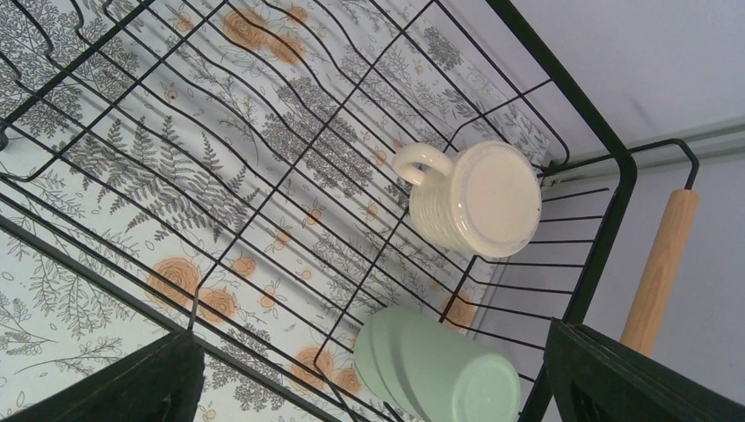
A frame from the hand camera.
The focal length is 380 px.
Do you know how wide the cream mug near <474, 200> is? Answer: About 4.8 inches.
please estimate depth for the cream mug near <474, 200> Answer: Approximately 12.5 inches.
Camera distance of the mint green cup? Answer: Approximately 10.1 inches.
